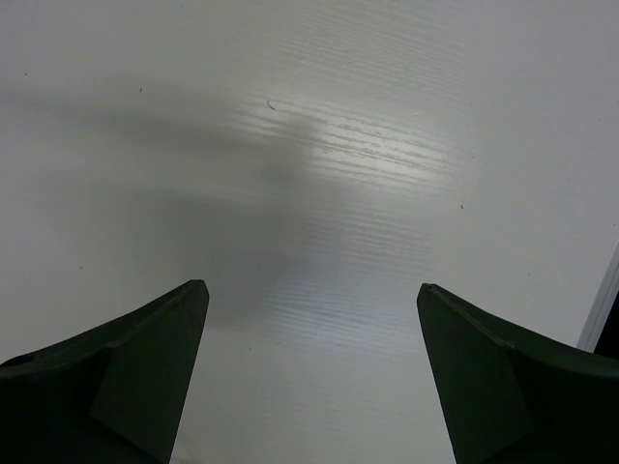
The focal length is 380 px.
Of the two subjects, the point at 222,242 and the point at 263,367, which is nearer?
the point at 222,242

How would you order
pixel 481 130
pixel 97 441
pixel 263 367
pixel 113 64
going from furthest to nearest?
pixel 263 367 > pixel 481 130 > pixel 113 64 > pixel 97 441

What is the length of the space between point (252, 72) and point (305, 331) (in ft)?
0.545

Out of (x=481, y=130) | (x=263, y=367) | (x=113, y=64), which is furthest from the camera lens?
(x=263, y=367)

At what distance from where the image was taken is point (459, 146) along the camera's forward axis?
0.236m

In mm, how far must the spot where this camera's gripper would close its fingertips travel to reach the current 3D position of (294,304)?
108

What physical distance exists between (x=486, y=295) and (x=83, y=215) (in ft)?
0.877

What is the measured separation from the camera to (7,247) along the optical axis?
0.232 metres

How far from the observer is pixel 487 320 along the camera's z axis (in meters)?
0.101

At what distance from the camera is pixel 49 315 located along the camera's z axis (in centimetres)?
24.4

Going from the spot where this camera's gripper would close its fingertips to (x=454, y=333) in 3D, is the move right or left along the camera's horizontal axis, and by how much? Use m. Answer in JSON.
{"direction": "right", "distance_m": 0.043}

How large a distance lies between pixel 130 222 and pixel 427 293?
186 millimetres

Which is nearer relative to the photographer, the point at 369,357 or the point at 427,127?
the point at 427,127

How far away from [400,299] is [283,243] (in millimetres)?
88

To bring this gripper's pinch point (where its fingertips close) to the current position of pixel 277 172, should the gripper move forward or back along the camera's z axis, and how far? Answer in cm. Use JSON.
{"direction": "forward", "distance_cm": 8.4}

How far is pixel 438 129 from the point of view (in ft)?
0.764

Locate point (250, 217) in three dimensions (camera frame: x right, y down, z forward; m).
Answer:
(-0.041, -0.012, 0.238)

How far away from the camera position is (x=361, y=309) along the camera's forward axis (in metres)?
0.258

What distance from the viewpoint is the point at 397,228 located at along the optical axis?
246 mm

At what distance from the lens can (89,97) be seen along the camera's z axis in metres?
0.215

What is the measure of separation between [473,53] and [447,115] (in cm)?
3.8

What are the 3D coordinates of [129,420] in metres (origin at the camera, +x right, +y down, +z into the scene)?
(-0.044, 0.043, 0.088)

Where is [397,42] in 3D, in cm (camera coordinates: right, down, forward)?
(4.7, -11.3, 21.9)

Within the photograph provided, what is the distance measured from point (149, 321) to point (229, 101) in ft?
0.519

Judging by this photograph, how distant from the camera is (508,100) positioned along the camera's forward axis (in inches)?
9.11

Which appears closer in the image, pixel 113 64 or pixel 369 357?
pixel 113 64

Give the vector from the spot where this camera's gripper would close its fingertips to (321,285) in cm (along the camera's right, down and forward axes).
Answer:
(0.6, 1.1, 10.3)
